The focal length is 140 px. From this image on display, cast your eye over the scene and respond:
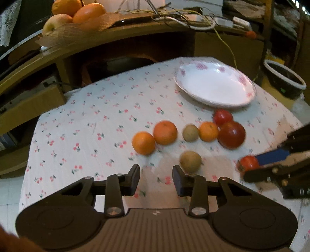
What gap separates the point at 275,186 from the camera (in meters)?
0.144

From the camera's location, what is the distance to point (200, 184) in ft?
0.302

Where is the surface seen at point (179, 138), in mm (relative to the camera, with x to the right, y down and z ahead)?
(35, 5, 216)

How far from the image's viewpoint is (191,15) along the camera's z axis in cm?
44.4

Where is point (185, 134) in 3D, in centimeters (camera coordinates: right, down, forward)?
(4.2, -0.1, 20.0)

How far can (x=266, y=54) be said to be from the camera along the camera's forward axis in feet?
1.657

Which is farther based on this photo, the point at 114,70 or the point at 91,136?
the point at 114,70

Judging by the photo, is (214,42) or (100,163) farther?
(214,42)

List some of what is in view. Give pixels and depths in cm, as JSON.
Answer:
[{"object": "brownish kiwi-like fruit", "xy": [190, 162], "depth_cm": 16.7}]

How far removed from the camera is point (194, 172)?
0.177 metres

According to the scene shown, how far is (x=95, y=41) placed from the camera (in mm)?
257

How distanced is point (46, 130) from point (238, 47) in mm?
679

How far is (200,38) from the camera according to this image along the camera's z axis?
1.229ft

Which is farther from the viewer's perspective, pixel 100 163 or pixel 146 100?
pixel 146 100

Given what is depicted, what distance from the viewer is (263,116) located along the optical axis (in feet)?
0.756

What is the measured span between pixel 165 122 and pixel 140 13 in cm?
51.4

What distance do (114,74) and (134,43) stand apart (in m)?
0.122

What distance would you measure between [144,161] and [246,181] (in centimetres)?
13.6
